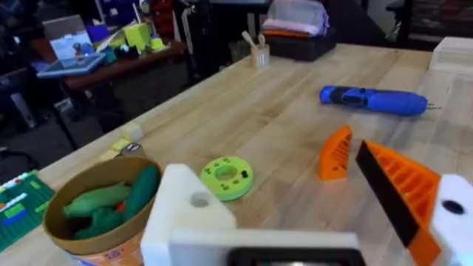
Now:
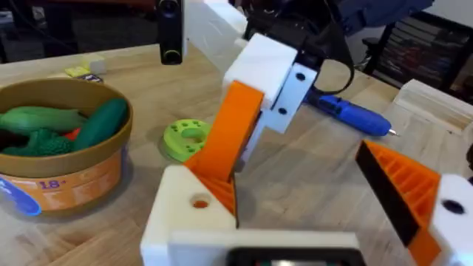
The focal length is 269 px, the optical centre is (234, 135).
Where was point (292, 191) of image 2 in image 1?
[331, 201]
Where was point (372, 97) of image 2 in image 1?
[404, 71]
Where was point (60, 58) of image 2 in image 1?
[107, 135]
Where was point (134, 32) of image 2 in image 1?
[168, 79]
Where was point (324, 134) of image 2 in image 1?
[355, 131]
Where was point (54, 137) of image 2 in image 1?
[110, 212]
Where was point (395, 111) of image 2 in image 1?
[432, 79]
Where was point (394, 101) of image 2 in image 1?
[430, 68]
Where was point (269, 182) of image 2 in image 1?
[306, 197]
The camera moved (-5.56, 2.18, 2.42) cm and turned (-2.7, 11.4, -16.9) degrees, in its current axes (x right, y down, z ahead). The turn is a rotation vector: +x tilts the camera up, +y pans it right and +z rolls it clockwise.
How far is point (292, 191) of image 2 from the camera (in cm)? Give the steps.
Same point in image 1: (331, 201)
Lens distortion: small
Without the rotation = (331, 201) rotated by (2.7, -11.4, 16.9) degrees = (254, 202)
Disparity in x = 254 - 292 = -38 px
Pixels from centre = 254 - 234 = 20 px
Depth = (focal length * move right - pixels from centre * move ahead) / disparity = (269 * (-5.56) - 20 * 2.42) / (-38) = (-1495.64 - 48.4) / (-38) = -1544.04 / (-38) = 40.6 cm
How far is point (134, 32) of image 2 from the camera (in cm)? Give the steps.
Same point in image 1: (168, 79)
Lens distortion: small
Without the rotation = (168, 79) rotated by (2.7, -11.4, 16.9) degrees = (130, 35)
Disparity in x = 130 - 134 = -4 px, too small to triangulate
Depth ≈ 289.3 cm
